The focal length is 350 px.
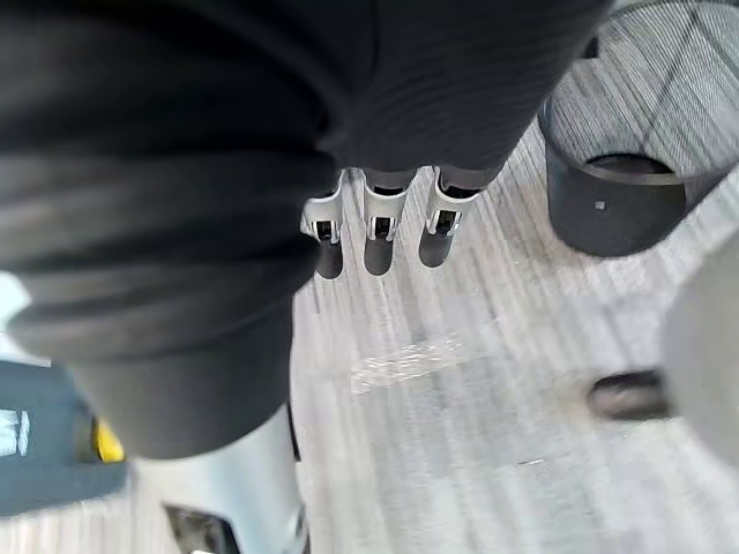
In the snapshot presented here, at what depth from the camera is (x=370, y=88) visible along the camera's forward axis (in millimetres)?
58

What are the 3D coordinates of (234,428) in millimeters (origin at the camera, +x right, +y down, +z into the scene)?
(-21, 23, 60)

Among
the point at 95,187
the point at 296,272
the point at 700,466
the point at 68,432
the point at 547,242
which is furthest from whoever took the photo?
the point at 68,432

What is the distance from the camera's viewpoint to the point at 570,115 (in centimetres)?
58.3

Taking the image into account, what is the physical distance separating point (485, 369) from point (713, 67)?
1.841 feet

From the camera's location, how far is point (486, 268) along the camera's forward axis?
59.5 cm

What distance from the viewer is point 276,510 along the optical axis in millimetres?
70

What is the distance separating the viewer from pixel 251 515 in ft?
0.216

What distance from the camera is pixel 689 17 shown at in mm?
520

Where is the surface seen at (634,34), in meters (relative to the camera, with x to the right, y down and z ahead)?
(0.451, -0.421, 0.556)

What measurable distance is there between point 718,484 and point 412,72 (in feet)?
2.051

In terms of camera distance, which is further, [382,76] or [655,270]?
[655,270]

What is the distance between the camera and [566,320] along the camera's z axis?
1.737ft

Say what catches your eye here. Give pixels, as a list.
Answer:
- small black mesh bin (647, 151)

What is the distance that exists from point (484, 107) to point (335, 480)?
678 millimetres

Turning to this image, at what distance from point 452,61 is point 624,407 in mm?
573

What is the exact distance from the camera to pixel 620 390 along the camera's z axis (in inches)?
18.78

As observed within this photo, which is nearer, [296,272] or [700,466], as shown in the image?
[296,272]
